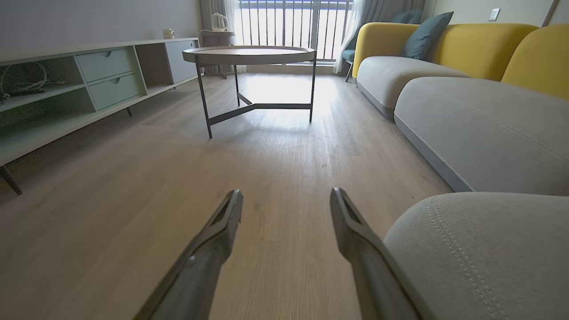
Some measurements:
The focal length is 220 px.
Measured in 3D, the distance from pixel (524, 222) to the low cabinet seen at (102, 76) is 174.1 centimetres.
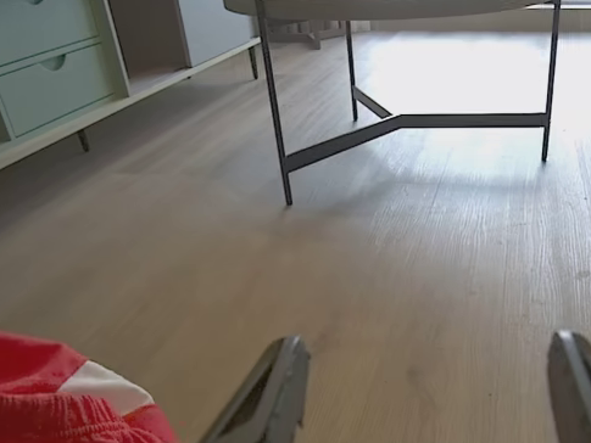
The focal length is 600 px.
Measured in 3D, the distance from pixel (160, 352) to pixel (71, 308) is 25.5 centimetres.
